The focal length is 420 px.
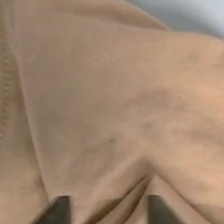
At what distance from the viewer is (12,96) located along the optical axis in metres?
0.162

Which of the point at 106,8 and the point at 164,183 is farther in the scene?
the point at 164,183

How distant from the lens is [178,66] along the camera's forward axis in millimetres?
161

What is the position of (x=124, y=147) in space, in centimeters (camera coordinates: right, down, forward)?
(0.5, 1.4, 16.8)

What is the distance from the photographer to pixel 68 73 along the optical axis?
15.0cm

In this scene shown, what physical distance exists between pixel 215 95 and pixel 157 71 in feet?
0.096

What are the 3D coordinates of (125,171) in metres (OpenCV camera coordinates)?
(0.006, 0.025, 0.173)

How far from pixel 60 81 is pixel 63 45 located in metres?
0.013

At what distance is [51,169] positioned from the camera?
0.163 meters

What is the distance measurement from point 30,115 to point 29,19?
3.4 centimetres

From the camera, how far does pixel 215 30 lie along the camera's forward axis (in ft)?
0.575

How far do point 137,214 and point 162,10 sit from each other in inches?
3.37

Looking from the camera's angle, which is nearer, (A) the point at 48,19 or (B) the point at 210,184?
(A) the point at 48,19

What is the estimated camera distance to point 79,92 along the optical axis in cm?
15.4

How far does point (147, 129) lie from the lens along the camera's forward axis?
16.7cm

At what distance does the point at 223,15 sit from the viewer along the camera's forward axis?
0.174 meters

